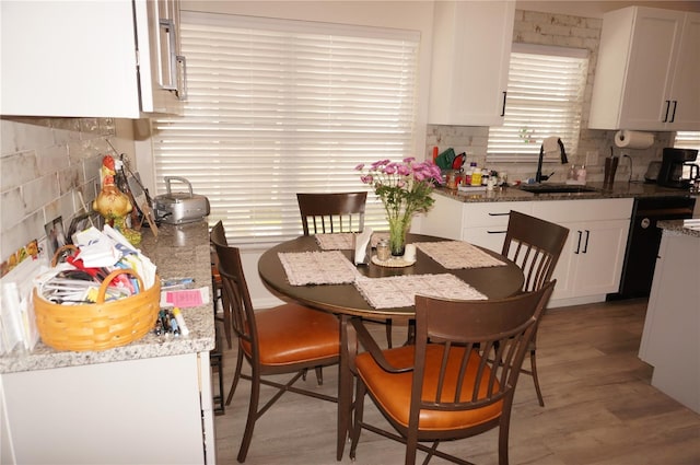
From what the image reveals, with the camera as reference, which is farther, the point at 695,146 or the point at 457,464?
the point at 695,146

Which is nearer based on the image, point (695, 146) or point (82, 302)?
point (82, 302)

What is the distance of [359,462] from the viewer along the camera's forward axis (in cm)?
199

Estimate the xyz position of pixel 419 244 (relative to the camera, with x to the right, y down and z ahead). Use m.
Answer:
(0.38, 0.07, 2.48)

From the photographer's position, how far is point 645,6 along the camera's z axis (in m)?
3.81

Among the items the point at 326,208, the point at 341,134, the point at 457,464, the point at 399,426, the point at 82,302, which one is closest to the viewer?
the point at 82,302

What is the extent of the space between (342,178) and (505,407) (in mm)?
2286

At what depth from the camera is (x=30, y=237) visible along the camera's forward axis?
133cm

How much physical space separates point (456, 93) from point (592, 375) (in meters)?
2.07

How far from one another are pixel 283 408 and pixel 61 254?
1.33m

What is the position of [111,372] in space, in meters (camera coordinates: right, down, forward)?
(-0.60, 0.35, 1.14)

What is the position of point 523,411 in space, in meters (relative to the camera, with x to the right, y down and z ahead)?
(0.89, 0.92, 2.35)

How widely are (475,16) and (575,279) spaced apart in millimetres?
2133

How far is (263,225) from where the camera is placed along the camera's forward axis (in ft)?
11.3

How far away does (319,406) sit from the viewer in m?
2.37

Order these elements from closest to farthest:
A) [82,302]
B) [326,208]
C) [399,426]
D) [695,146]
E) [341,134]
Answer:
[82,302] → [399,426] → [326,208] → [341,134] → [695,146]

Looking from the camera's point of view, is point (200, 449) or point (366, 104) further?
point (366, 104)

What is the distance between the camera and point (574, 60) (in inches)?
155

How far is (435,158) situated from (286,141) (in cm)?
120

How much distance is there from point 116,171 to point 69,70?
3.47ft

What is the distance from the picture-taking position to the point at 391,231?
85.7 inches

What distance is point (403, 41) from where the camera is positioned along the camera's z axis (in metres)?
3.43

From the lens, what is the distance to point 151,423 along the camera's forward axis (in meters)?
1.20
